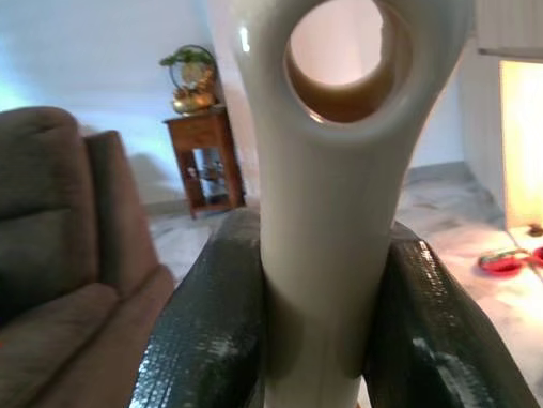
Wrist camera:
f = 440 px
How far apart are the white broom handle at pixel (328, 208) and the spot at (73, 156) in real space, point to point?
A. 72.5 inches B. 35.4 inches C. 17.3 inches D. 8.4 inches
-> B
Which of these is closer to the viewer: the white broom handle at pixel (328, 208) or the spot at (82, 197)?
A. the white broom handle at pixel (328, 208) B. the spot at (82, 197)
-> A
The spot at (365, 265) is how far from the camera?
A. 2.5 inches B. 5.3 inches
-> A
What is the distance between the camera and the spot at (81, 369)?
A. 31.6 inches B. 16.4 inches
-> A
What's the z-distance of the spot at (10, 119) from the camera?
A. 59.4 inches B. 31.9 inches C. 17.2 inches D. 110.5 inches
-> B
